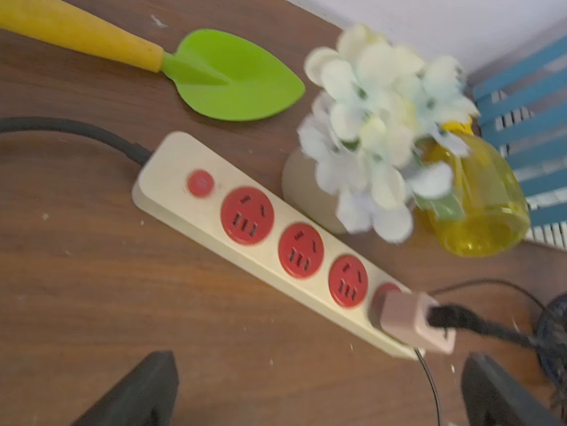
The pink charger block @ [410, 321] has a depth from the camera of 9 in.
The gripper's remaining advance to be level with the yellow spray bottle @ [481, 200] is 8 in.
Along where the gripper points, the separation between its tips and the small red button @ [201, 183] is 5 in.
Of the power strip @ [272, 241] and the toy shovel @ [130, 56], the one closer to the gripper's fingertips is the power strip.
